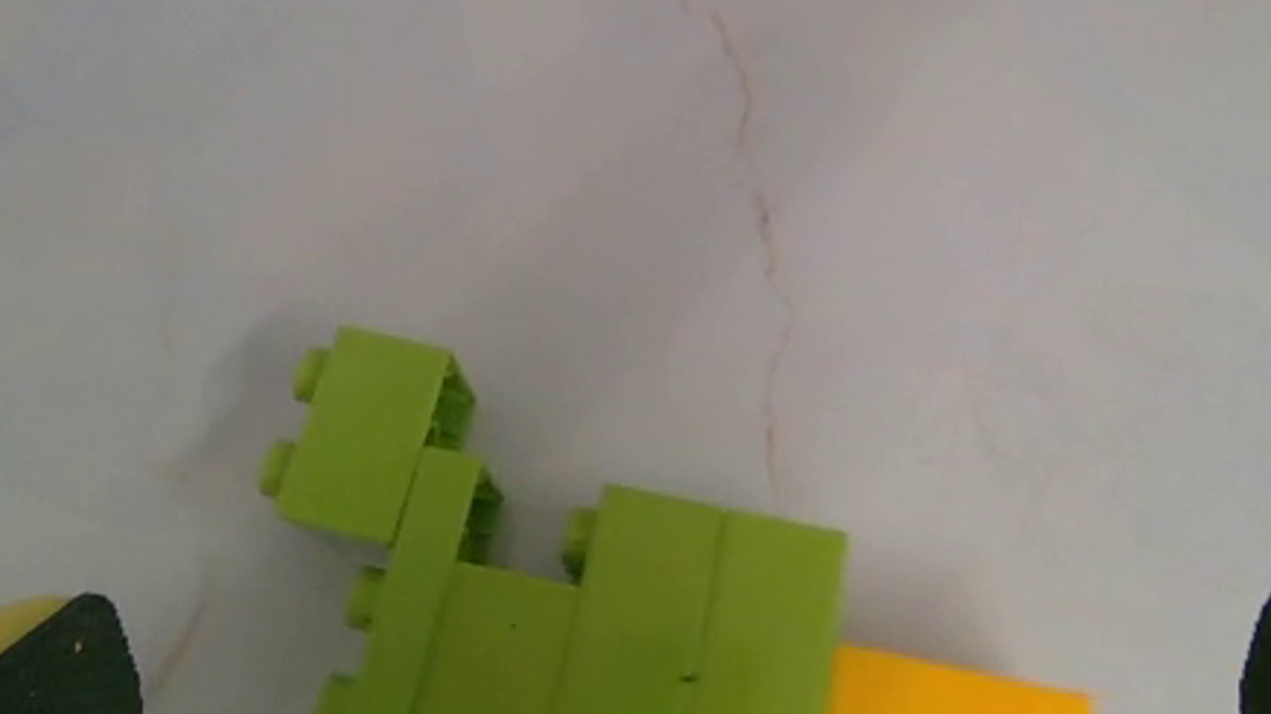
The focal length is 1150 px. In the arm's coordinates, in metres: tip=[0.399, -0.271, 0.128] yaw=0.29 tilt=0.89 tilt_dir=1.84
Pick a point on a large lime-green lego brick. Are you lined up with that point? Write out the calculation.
Large lime-green lego brick: at (482, 709)
Going straight down, the gripper lands at: (674, 702)
Gap right in the picture ≈ -0.027 m
Gap up in the picture ≈ 0.000 m
Picture right, in the arm's axes = (cos(yaw), sin(yaw)) = (cos(0.29), sin(0.29)) = (0.958, 0.286)
Picture up, in the arm's axes = (-sin(yaw), cos(yaw)) = (-0.286, 0.958)
Move = gap right × picture right + gap up × picture up = -0.027 × (0.958, 0.286) + 0.000 × (-0.286, 0.958) = (-0.026, -0.008) m
New position = tip + move = (0.399, -0.271) + (-0.026, -0.008) = (0.373, -0.279) m
Distance to move = √((-0.026)² + (-0.008)²) = 0.027 m
Lined up (within 0.02 m)? 0.027 ≥ 0.02, so no
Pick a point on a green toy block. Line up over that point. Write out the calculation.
Green toy block: at (386, 394)
Going straight down, the gripper lands at: (674, 702)
Gap right in the picture ≈ -0.045 m
Gap up in the picture ≈ 0.046 m
Picture right, in the arm's axes = (cos(yaw), sin(yaw)) = (cos(0.29), sin(0.29)) = (0.958, 0.286)
Picture up, in the arm's axes = (-sin(yaw), cos(yaw)) = (-0.286, 0.958)
Move = gap right × picture right + gap up × picture up = -0.045 × (0.958, 0.286) + 0.046 × (-0.286, 0.958) = (-0.056, 0.031) m
New position = tip + move = (0.399, -0.271) + (-0.056, 0.031) = (0.343, -0.240) m
Distance to move = √((-0.056)² + 0.031²) = 0.064 m
Lined up already (within 0.02 m)? 0.064 ≥ 0.02, so no
